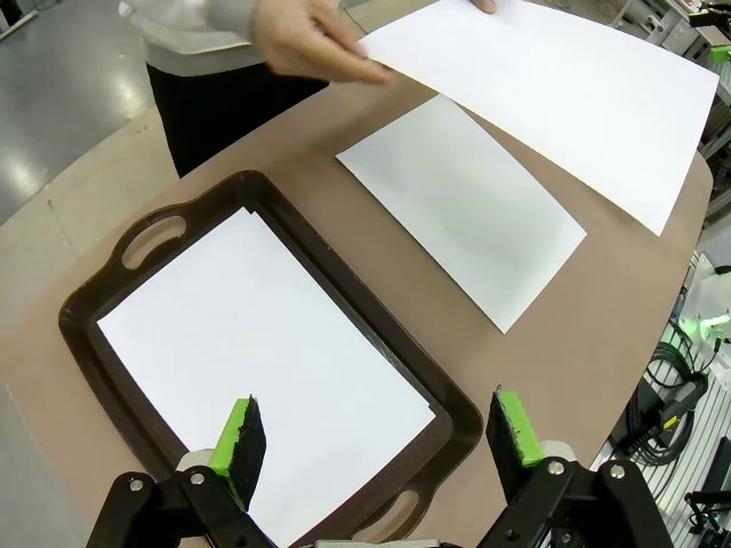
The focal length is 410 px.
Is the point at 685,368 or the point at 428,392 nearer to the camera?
the point at 428,392

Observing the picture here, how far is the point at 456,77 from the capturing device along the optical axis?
0.30 meters

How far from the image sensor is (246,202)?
0.45 metres

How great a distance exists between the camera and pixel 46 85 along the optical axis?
1499mm

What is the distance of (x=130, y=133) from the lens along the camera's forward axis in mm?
1464

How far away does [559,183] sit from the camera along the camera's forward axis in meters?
0.55

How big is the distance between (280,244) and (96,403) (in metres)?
0.27

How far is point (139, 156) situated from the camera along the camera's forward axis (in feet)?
4.70

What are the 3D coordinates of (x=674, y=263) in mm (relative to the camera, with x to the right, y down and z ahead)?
(513, -23, 546)

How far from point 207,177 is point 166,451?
0.31 metres

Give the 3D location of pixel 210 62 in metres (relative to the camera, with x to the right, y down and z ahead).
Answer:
(-0.210, -0.295, 0.487)

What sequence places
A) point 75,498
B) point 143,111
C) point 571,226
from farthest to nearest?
1. point 143,111
2. point 571,226
3. point 75,498

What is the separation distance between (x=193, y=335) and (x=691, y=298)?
0.91 meters

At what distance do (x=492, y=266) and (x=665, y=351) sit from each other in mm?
481

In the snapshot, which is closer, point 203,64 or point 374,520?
point 374,520

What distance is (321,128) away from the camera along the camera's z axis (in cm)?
50.9

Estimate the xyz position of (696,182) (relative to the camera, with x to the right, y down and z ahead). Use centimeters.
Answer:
(68.6, -19.6, 63.8)

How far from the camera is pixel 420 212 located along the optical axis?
19.22 inches

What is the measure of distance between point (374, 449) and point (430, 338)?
0.434 feet

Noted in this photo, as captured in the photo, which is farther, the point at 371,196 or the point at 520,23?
the point at 371,196

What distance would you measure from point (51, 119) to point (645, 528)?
2.20m

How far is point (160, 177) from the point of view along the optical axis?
141.7cm

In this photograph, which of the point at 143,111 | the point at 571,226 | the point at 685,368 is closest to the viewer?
the point at 571,226
